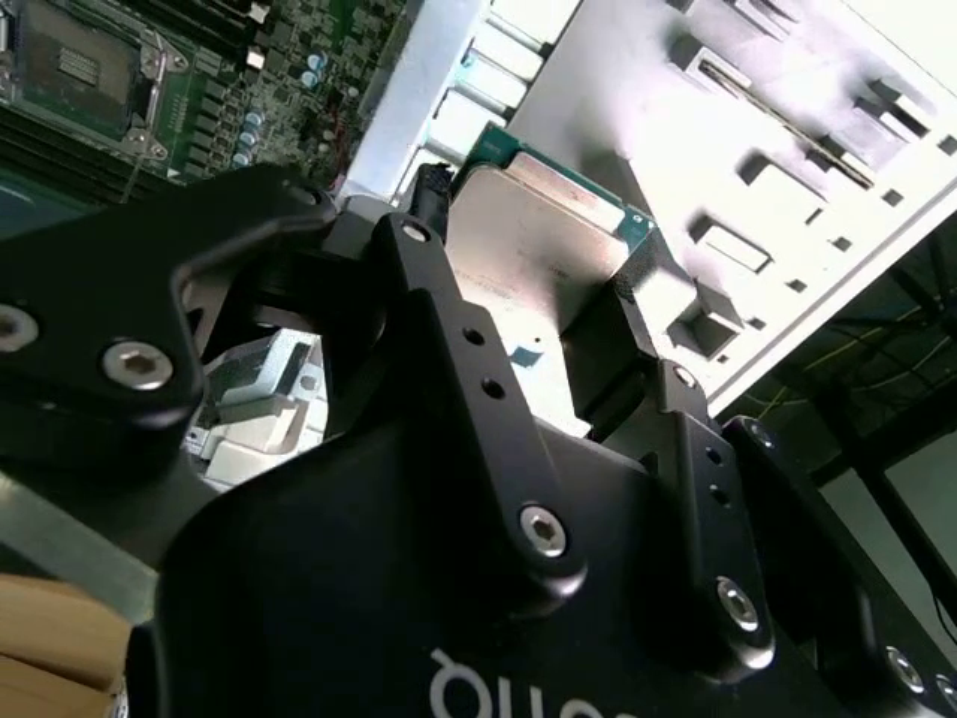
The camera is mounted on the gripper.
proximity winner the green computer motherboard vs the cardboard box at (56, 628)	The green computer motherboard.
